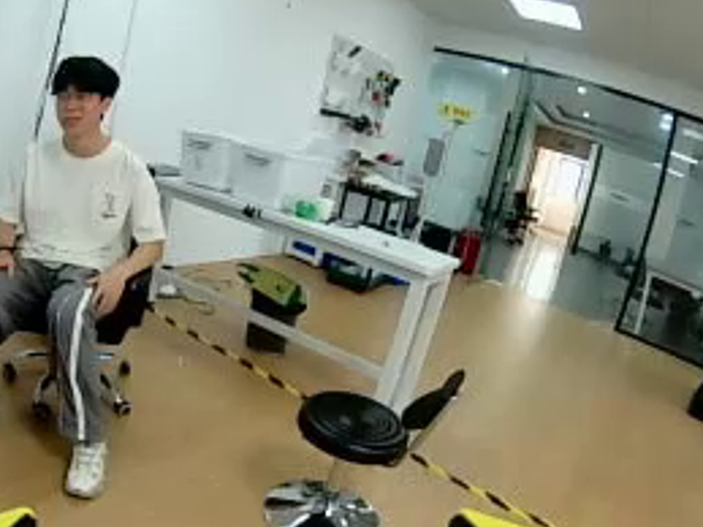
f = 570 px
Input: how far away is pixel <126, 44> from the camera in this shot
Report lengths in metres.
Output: 2.9
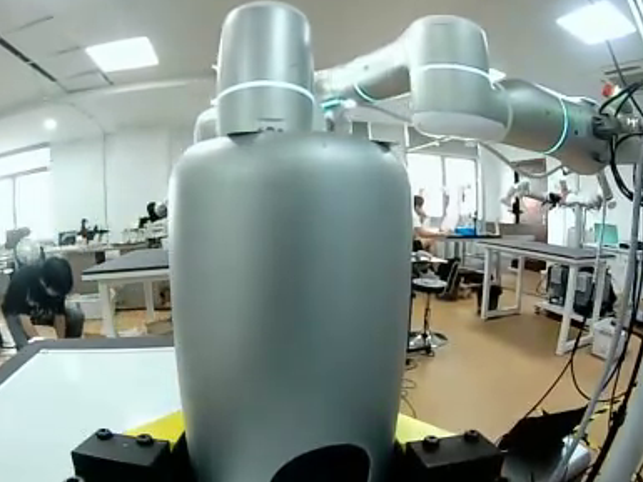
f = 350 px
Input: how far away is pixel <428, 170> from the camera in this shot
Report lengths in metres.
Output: 5.4
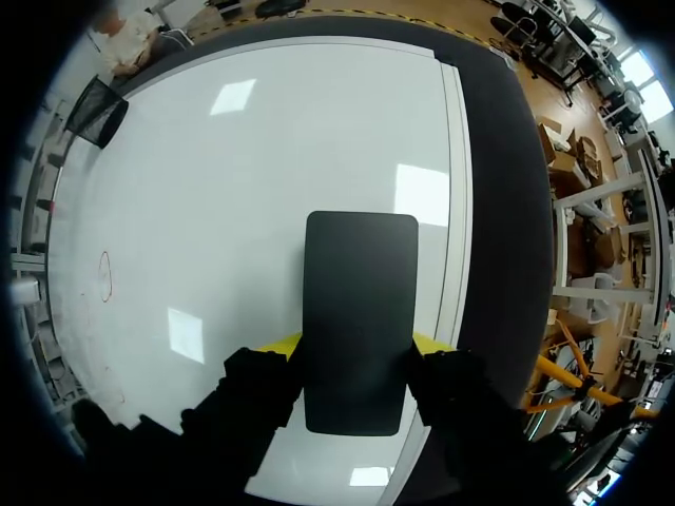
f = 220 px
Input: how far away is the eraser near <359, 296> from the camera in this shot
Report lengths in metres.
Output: 0.1
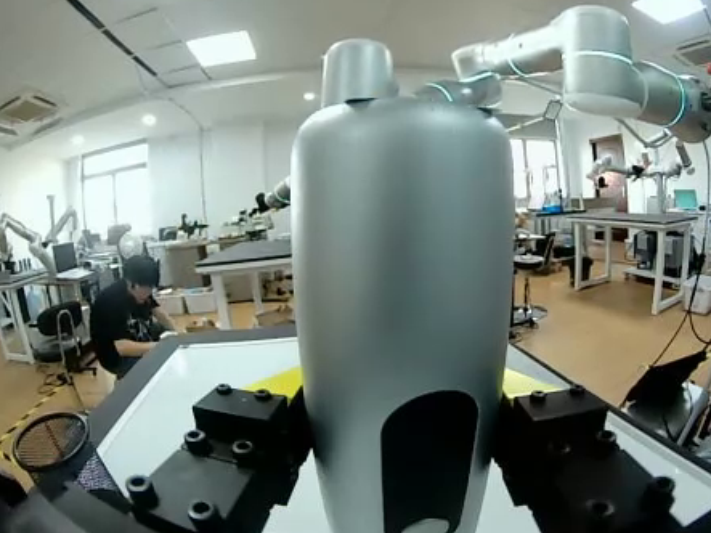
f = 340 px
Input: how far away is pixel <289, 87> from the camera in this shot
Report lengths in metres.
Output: 3.8
